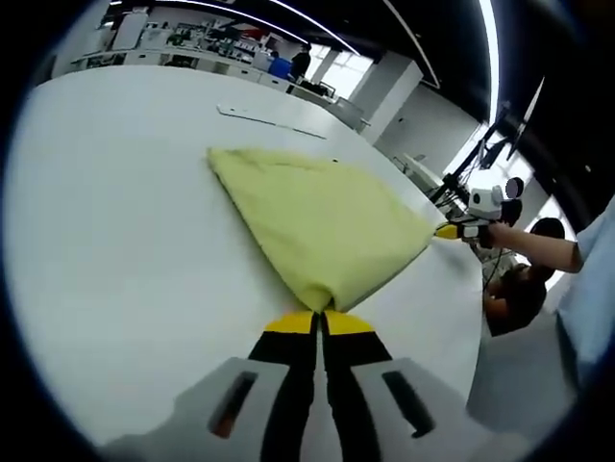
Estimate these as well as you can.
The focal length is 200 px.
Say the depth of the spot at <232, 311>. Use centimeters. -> 10.5 centimeters or so.
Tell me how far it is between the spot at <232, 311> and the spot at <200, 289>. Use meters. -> 0.024 meters
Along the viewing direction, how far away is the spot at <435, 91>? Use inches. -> Maybe 138.6 inches.
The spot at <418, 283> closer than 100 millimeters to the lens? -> no
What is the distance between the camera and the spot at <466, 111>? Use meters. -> I'd estimate 3.148 meters.
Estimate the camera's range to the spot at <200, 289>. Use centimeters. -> Somewhere near 10.3 centimeters.
